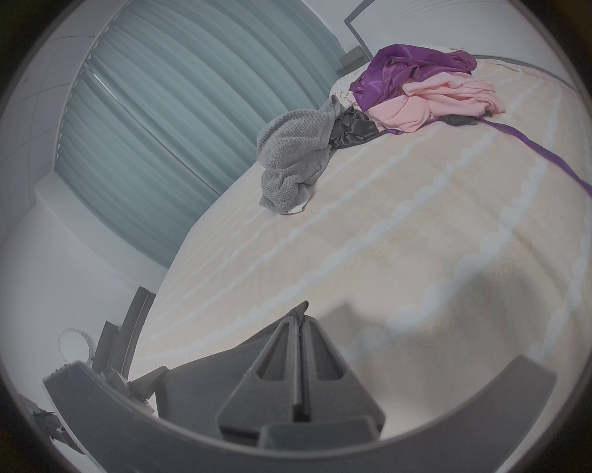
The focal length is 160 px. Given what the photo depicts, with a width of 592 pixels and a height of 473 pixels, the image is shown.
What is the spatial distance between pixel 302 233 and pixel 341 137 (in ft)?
0.728

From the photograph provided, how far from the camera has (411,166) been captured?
154mm

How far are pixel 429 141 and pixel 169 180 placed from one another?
1884 millimetres

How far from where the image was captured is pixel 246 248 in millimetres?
289

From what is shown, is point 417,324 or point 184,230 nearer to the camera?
point 417,324

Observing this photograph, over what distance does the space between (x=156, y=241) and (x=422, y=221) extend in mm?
2519

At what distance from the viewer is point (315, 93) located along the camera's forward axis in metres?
1.018

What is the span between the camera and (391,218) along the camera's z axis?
0.450 feet

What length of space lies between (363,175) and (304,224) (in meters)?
0.107

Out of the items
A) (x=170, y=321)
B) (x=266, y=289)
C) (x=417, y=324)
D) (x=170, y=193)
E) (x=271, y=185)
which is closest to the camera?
(x=417, y=324)

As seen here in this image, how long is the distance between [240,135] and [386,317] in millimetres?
1502

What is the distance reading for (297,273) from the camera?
0.173 meters

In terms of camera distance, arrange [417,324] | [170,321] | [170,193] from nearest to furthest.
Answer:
[417,324], [170,321], [170,193]

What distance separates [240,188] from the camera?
733mm

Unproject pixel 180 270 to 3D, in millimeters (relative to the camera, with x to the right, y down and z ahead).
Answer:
(-506, 146, 600)

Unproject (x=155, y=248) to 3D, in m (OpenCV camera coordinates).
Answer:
(-1.934, 0.164, 1.766)

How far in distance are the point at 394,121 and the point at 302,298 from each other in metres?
0.294

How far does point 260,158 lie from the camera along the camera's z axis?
0.926 ft

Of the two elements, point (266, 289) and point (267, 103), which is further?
point (267, 103)

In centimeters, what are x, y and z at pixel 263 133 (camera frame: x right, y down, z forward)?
(-6.8, -21.4, 29.3)

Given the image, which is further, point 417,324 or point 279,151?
point 279,151

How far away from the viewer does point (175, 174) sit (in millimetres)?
1266

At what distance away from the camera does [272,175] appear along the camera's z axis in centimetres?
25.0
